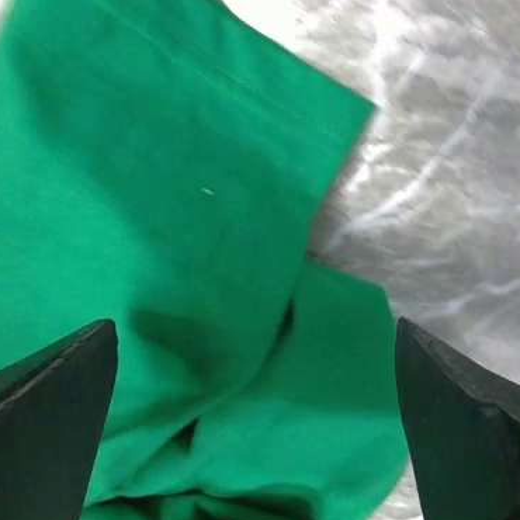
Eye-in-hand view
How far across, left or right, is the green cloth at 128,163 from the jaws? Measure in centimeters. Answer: left: 3.7
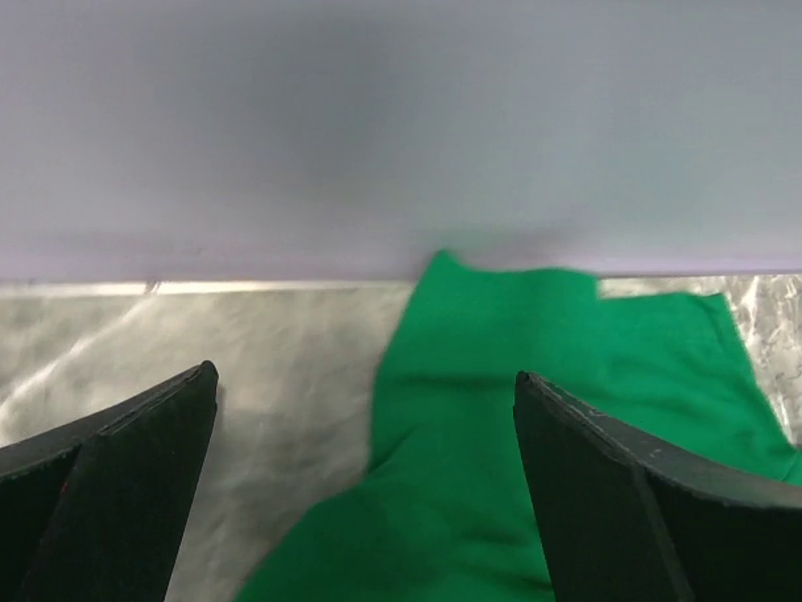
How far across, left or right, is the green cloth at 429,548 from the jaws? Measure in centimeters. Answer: right: 2.2
